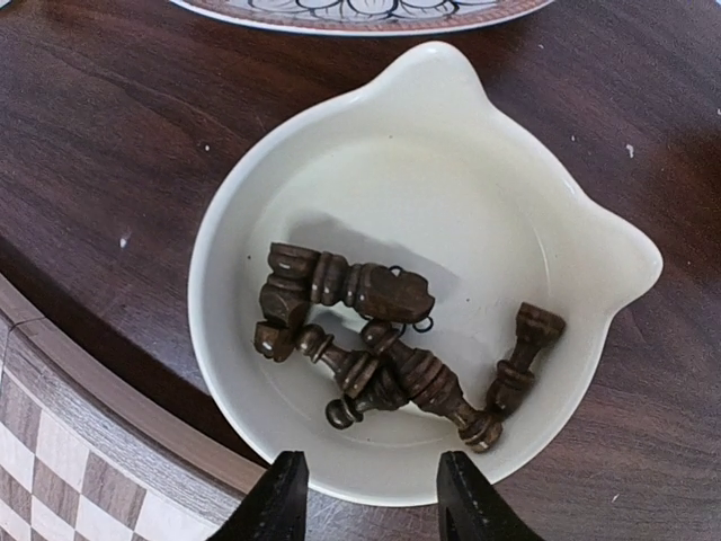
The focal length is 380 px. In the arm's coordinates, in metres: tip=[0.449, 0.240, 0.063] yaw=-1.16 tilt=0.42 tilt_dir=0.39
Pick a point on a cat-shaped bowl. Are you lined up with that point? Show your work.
Cat-shaped bowl: at (403, 171)
Spot straight below the gripper: (370, 426)
Offset right in the image ≈ 0.012 m
Offset up in the image ≈ 0.086 m
Image right, in the arm's axes = (cos(yaw), sin(yaw)) = (cos(-1.16), sin(-1.16)) = (0.399, -0.917)
Image up, in the arm's axes = (-sin(yaw), cos(yaw)) = (0.917, 0.399)
Move = offset right × image right + offset up × image up = 0.012 × (0.399, -0.917) + 0.086 × (0.917, 0.399) = (0.084, 0.023) m
Goal = tip + move = (0.449, 0.240) + (0.084, 0.023) = (0.533, 0.263) m
Length of the move = √(0.084² + 0.023²) = 0.087 m
Lined up (within 0.02 m)? 0.087 ≥ 0.02, so no
